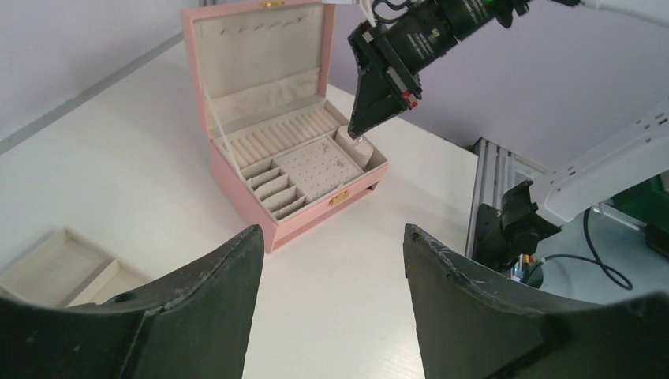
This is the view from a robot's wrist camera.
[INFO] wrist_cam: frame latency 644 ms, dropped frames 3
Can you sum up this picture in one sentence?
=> An open pink case with a pale, divided interior sits on a white table while a black robot gripper reaches in from the upper right, with another gripper's dark fingers in the foreground.
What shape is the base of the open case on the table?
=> It is rectangular.
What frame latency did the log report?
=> 644 ms
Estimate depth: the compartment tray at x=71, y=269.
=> 41.2 cm
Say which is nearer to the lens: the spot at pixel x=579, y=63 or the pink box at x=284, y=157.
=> the pink box at x=284, y=157
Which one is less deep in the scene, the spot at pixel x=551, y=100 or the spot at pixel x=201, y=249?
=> the spot at pixel x=201, y=249
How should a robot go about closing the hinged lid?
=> Push the raised lid forward gently from behind until it rests on the base, keeping clear of anything sticking up inside.
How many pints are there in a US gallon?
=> There are 8 pints in a US gallon.
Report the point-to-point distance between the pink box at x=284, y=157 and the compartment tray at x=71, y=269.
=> 30.5 cm
